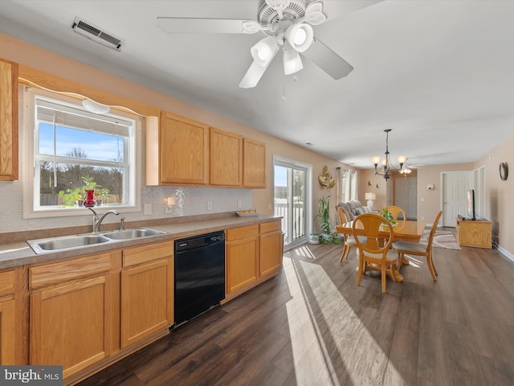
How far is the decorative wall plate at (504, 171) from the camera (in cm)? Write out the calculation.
Endpoints: (503, 162), (503, 181)
Actual span ~ 38.8 cm
Apparent span = 181 - 162 = 19 px
Focal length ~ 230 px
Distance = focal length * actual span / apparent span = 230 * 38.8 / 19 = 469.7 cm
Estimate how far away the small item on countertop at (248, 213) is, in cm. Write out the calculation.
Endpoints: (235, 213), (258, 212)
Actual span ~ 36.1 cm
Apparent span = sqrt((258 - 235)**2 + (213 - 212)**2) = 23 px
Distance = focal length * actual span / apparent span = 230 * 36.1 / 23 = 361.0 cm
